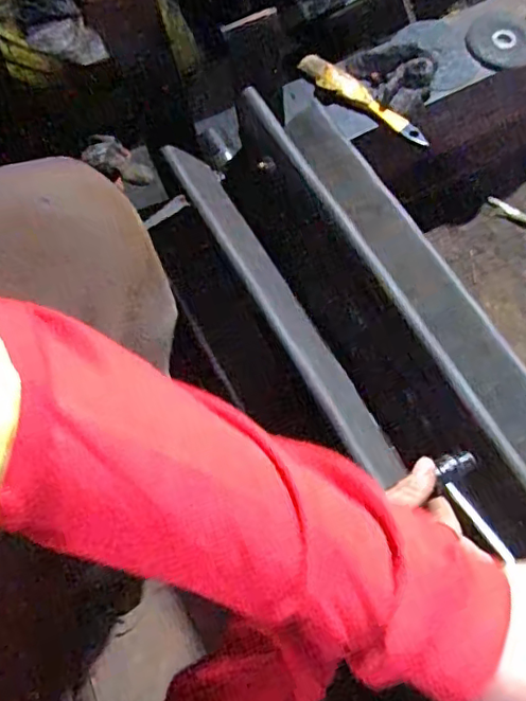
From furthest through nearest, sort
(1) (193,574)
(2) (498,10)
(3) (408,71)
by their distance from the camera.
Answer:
1. (2) (498,10)
2. (3) (408,71)
3. (1) (193,574)

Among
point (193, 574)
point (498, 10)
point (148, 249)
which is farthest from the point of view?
point (498, 10)

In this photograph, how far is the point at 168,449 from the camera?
236mm

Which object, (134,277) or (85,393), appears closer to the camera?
(85,393)

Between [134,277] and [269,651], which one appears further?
[134,277]

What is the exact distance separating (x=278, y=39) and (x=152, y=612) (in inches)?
32.61

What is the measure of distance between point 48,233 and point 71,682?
0.516 m

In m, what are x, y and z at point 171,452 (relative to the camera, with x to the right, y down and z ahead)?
(-0.035, 0.039, 0.235)

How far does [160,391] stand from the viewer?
0.849 ft

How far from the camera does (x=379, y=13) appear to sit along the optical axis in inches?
35.71

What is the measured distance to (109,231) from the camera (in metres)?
0.349

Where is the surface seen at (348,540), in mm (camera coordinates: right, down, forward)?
(35, 78, 249)

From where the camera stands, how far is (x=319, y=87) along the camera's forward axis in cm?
65.8

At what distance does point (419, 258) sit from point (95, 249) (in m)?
0.276

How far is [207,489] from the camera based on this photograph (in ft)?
0.763

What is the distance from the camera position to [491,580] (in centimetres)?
25.4

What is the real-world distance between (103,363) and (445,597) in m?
0.172

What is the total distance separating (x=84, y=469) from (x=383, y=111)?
21.53 inches

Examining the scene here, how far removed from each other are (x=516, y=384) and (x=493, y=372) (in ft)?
0.065

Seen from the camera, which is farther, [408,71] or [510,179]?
[510,179]

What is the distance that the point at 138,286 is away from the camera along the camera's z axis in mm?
374

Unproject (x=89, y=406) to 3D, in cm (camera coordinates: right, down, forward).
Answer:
(-6.6, 2.1, 23.5)

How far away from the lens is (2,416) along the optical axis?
0.206 m
